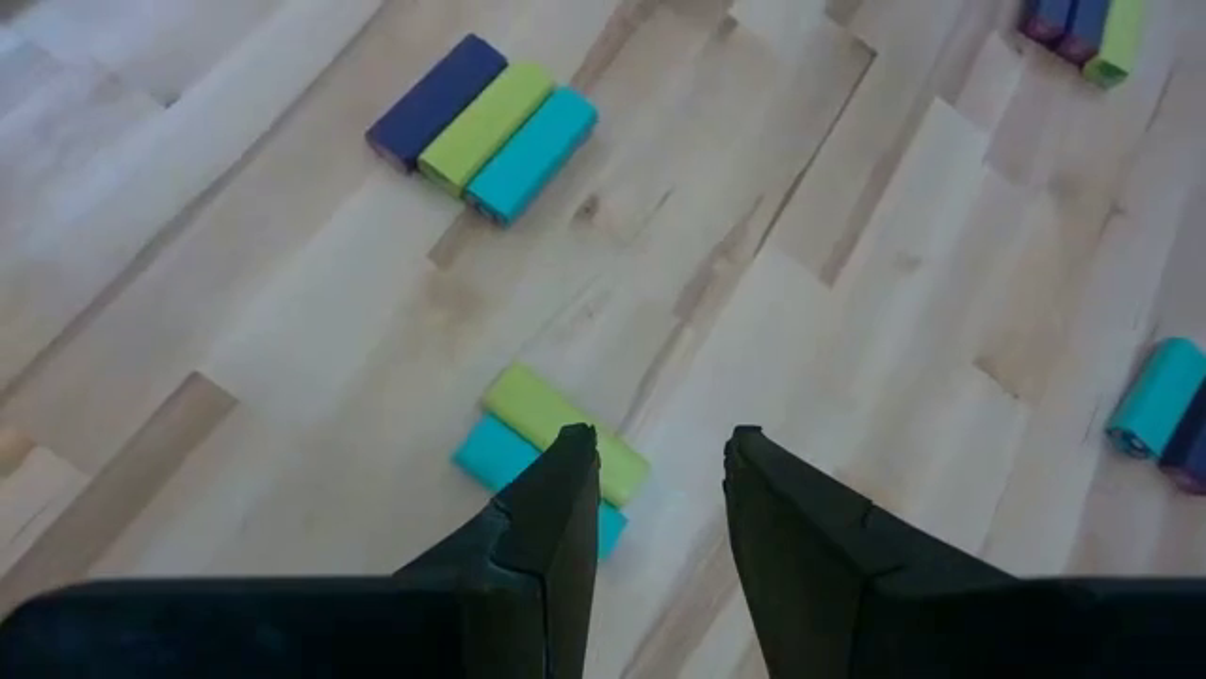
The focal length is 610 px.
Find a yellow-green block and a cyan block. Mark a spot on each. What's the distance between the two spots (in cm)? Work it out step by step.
Yellow-green block: pixel (472, 140), depth ~ 28.5 cm
Cyan block: pixel (517, 172), depth ~ 28.5 cm
Difference across the image ~ 2.6 cm
Depth difference = 28.5 - 28.5 = 0.0 cm
Total distance = sqrt(difference across the image**2 + depth difference**2) = sqrt(2.6**2 + 0.0**2) = 2.6 cm
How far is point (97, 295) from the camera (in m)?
0.25
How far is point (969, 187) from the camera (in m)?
0.36
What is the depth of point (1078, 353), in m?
0.34
